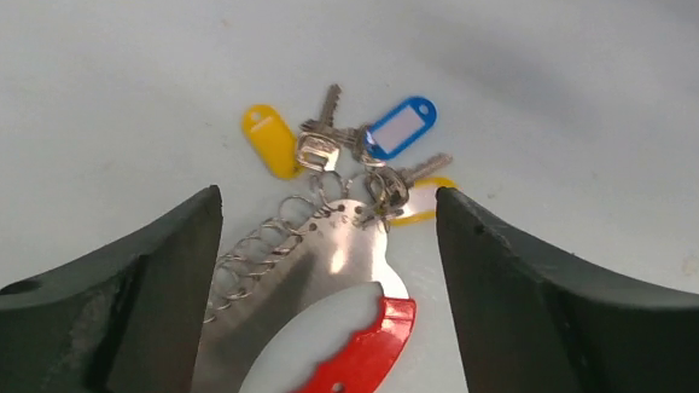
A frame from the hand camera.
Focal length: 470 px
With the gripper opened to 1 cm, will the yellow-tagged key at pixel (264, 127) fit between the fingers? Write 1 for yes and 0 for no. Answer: 0
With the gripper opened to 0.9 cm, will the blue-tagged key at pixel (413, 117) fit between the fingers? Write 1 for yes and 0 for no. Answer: 0
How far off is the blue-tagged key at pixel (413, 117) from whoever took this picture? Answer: 28.5 cm.
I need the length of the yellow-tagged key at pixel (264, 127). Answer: 4.9 cm end to end.
